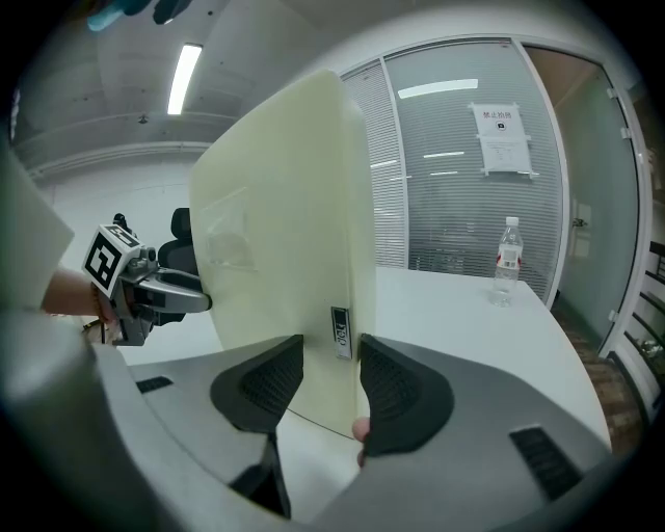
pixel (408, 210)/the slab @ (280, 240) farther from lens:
Pixel (408, 210).
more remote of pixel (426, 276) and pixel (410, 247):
Pixel (410, 247).
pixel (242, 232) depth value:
111mm.
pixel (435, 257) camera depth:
970mm.
